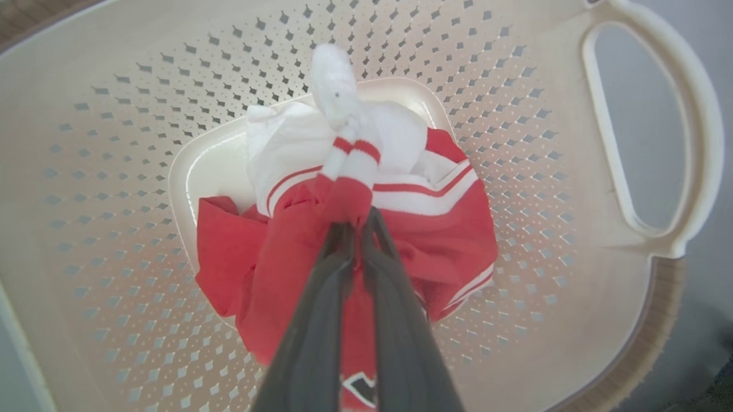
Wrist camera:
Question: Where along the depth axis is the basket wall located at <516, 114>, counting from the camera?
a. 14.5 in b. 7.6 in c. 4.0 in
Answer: b.

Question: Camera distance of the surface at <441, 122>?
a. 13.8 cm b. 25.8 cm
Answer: b.

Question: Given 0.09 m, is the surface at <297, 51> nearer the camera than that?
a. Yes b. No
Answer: b.

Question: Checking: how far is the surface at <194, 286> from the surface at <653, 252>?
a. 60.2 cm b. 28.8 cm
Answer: b.

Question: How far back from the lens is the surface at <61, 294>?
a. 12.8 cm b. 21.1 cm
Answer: a.

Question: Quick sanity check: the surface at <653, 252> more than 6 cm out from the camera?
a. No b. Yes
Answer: b.

